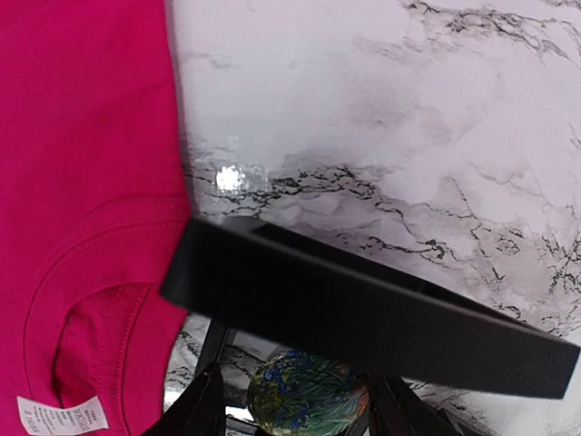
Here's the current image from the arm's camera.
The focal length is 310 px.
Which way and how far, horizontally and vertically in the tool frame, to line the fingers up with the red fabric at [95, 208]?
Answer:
left by 7.4 centimetres, up by 4.8 centimetres
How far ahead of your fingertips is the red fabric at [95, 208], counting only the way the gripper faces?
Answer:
2.9 centimetres
